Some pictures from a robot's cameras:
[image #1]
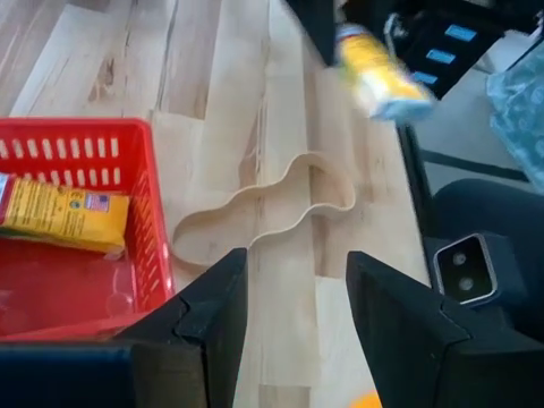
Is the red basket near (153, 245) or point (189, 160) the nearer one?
red basket near (153, 245)
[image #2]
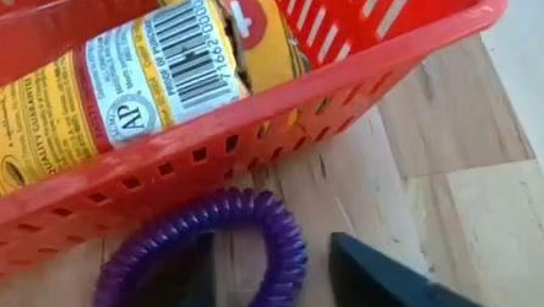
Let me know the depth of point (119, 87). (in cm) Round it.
9
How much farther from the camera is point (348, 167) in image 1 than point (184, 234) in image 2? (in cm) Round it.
21
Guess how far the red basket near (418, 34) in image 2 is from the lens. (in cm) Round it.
7
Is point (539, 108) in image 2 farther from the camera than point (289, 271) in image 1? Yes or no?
no
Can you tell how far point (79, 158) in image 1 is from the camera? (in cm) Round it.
21
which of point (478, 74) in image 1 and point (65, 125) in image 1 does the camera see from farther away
point (478, 74) in image 1
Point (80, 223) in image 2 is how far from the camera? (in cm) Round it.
9
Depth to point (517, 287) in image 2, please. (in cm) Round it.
12
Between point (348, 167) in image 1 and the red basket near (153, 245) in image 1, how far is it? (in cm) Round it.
19
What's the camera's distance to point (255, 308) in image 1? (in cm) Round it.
23
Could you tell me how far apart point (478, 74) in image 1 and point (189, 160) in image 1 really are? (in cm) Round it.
245
